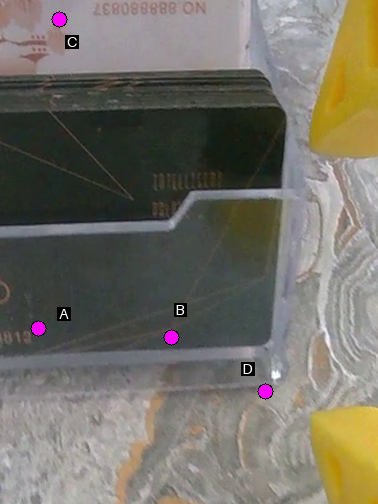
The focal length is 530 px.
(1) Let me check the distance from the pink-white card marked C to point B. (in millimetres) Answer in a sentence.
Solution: The direct distance between the pink-white card marked C and point B works out to 83 mm.
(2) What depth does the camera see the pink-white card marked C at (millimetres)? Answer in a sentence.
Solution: From the lens, the pink-white card marked C is about 131 mm away.
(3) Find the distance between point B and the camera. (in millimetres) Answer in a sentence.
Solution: From the look of it, point B is 128 mm from the camera.
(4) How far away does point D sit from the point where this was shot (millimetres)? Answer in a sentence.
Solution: The distance between the camera and point D comes out to 129 mm.
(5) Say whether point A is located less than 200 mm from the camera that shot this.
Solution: Yes
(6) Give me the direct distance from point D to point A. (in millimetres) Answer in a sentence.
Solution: The 3D distance between point D and point A comes to 57 mm.
